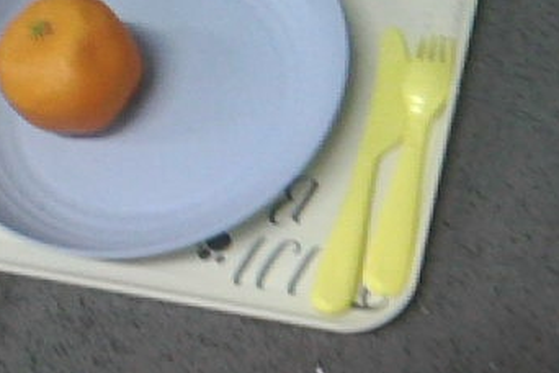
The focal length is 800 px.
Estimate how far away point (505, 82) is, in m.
0.441
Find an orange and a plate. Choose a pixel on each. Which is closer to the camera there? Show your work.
Orange: at (67, 59), depth ≈ 40.0 cm
Plate: at (234, 13), depth ≈ 47.3 cm
Comparison: 40.0 < 47.3
Closer to the camera: orange
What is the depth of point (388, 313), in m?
0.389
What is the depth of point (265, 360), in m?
0.400
